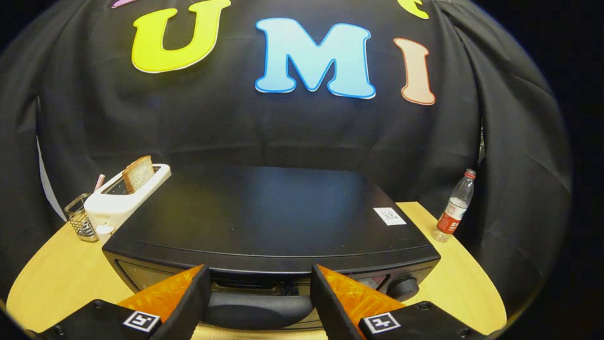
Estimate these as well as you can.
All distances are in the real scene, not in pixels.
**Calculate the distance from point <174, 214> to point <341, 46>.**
63.2 centimeters

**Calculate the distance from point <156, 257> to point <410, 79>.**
81.4 centimeters

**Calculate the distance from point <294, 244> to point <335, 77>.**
54.1 centimeters

